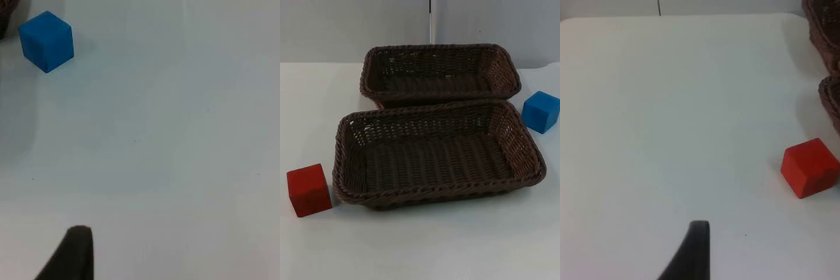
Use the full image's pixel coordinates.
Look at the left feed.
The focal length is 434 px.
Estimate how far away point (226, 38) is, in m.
0.612
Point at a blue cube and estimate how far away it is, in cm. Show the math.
Pixel: (47, 40)
Edge pixels: (33, 17), (61, 63)
Size in pixels = sqrt((61 - 33)**2 + (63 - 17)**2) = 54 px
Physical size ~ 6.7 cm
Distance = focal length * physical size / size in pixels = 434 * 6.7 / 54 = 53.8 cm
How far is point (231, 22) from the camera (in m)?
0.636
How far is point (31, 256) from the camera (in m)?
0.408
